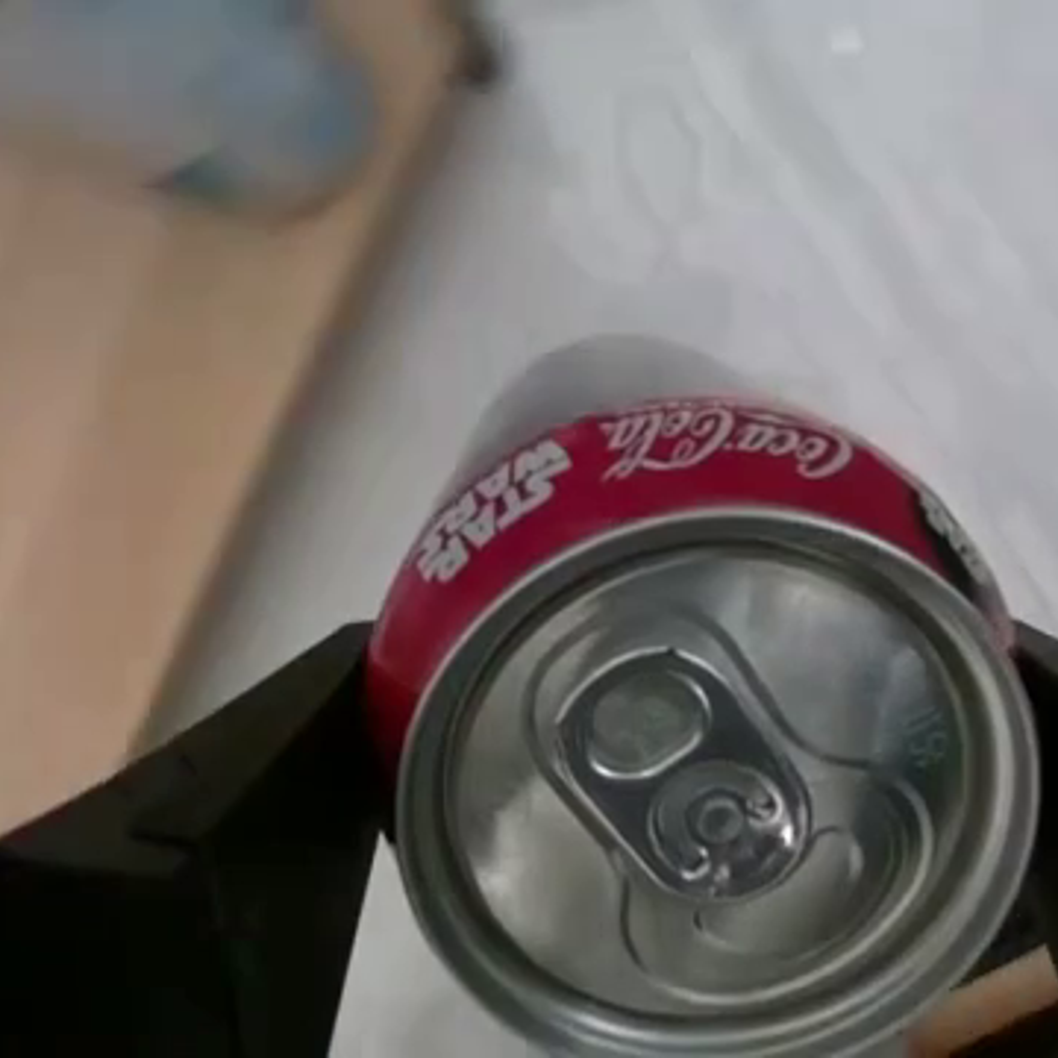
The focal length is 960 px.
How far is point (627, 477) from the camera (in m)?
0.082
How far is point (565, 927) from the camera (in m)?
0.086
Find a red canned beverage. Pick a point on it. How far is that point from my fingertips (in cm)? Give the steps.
Where the fingertips would meet: pixel (688, 691), depth ≈ 10.9 cm
Red canned beverage: pixel (697, 706), depth ≈ 8.3 cm
Forward = object depth − fingertip depth = 8.3 − 10.9 = -2.6 cm
Right of the fingertips ≈ -0.2 cm
Down from the fingertips ≈ -0.3 cm
Total distance = √(forward² + right² + down²) = √((-2.6)² + (-0.2)² + (-0.3)²) = 2.6 cm
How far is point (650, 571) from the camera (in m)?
0.080
